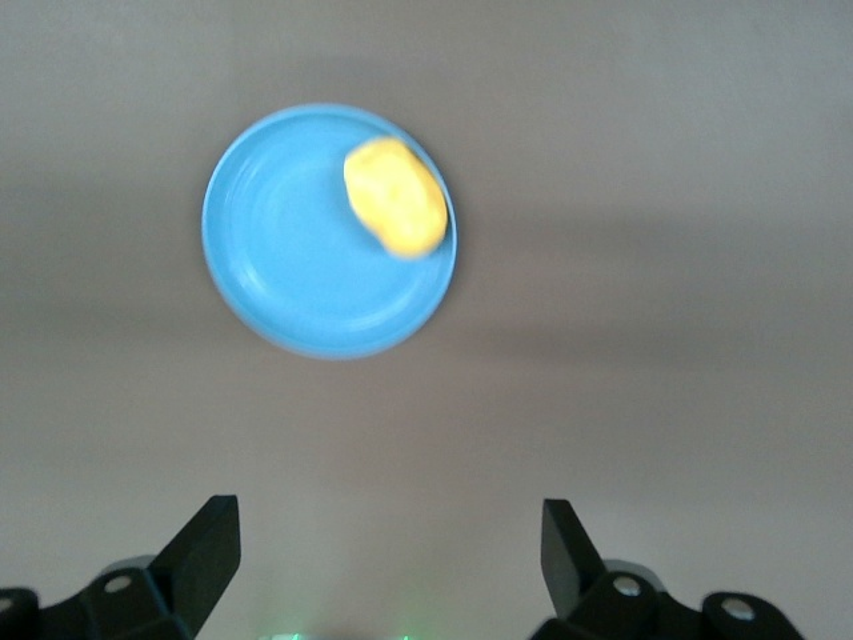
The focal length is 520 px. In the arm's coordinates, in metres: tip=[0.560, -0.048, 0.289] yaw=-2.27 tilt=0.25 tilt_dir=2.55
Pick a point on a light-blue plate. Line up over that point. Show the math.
Light-blue plate: at (293, 254)
Spot straight below the gripper: (404, 271)
Offset right in the picture ≈ -0.092 m
Offset up in the picture ≈ 0.016 m
Picture right, in the arm's axes = (cos(yaw), sin(yaw)) = (cos(-2.27), sin(-2.27)) = (-0.644, -0.765)
Picture up, in the arm's axes = (-sin(yaw), cos(yaw)) = (0.765, -0.644)
Move = offset right * picture right + offset up * picture up = -0.092 * (-0.644, -0.765) + 0.016 * (0.765, -0.644) = (0.071, 0.060) m
New position = tip + move = (0.560, -0.048) + (0.071, 0.060) = (0.631, 0.012) m
Length of the move = sqrt(0.071^2 + 0.060^2) = 0.093 m
Already lined up (within 0.02 m)? 0.093 >= 0.02, so no
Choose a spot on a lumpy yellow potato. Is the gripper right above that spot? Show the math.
Lumpy yellow potato: at (395, 196)
Spot straight below the gripper: (404, 271)
Offset right in the picture ≈ -0.005 m
Offset up in the picture ≈ 0.068 m
Picture right, in the arm's axes = (cos(yaw), sin(yaw)) = (cos(-2.27), sin(-2.27)) = (-0.644, -0.765)
Picture up, in the arm's axes = (-sin(yaw), cos(yaw)) = (0.765, -0.644)
Move = offset right * picture right + offset up * picture up = -0.005 * (-0.644, -0.765) + 0.068 * (0.765, -0.644) = (0.055, -0.040) m
New position = tip + move = (0.560, -0.048) + (0.055, -0.040) = (0.615, -0.088) m
Length of the move = sqrt(0.055^2 + (-0.040)^2) = 0.068 m
Lined up (within 0.02 m)? 0.068 >= 0.02, so no
